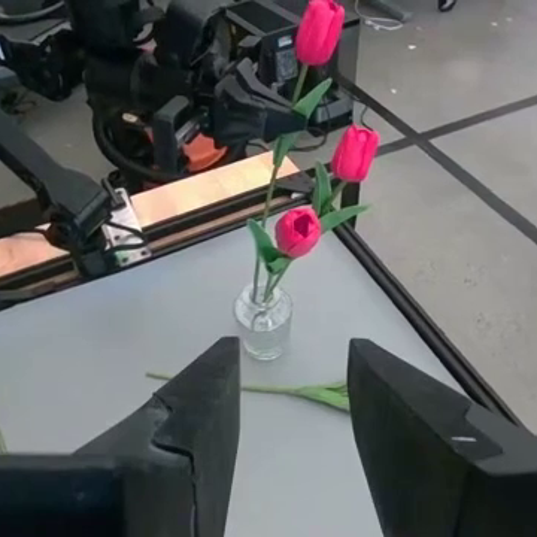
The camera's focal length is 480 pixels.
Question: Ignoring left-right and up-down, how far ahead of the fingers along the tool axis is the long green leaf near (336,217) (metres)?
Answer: 0.336 m

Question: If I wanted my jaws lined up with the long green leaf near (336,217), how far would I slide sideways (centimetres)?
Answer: 6.7 cm right

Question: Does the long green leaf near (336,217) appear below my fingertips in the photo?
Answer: no

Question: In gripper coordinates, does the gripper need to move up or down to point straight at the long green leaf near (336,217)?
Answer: down

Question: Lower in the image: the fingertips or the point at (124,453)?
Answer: the point at (124,453)

